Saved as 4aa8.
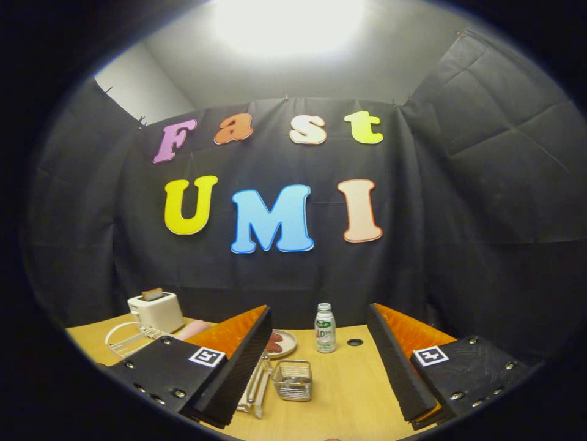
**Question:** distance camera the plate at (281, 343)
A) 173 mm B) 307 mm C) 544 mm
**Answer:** C

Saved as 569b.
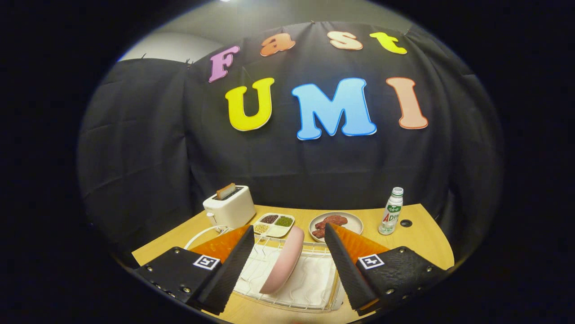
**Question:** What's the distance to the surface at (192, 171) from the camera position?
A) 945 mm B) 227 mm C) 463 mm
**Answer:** A

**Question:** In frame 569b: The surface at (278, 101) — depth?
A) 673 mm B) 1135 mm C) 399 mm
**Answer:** A

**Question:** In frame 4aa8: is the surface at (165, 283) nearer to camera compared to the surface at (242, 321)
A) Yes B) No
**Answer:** B

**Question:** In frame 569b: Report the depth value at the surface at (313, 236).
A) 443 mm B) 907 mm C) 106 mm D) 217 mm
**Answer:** A

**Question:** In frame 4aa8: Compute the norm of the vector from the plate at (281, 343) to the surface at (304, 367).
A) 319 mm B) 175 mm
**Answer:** B

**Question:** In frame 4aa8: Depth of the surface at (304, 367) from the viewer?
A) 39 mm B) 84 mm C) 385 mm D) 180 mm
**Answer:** C

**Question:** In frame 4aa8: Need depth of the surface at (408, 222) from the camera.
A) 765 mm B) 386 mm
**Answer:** A

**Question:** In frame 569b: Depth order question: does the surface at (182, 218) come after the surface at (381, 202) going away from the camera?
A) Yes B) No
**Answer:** A

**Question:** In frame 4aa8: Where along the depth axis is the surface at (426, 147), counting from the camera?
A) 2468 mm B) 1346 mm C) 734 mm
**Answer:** C

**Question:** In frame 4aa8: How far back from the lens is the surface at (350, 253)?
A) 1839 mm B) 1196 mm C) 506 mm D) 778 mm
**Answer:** D

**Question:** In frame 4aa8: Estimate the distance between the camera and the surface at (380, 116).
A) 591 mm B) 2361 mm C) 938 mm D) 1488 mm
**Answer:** C

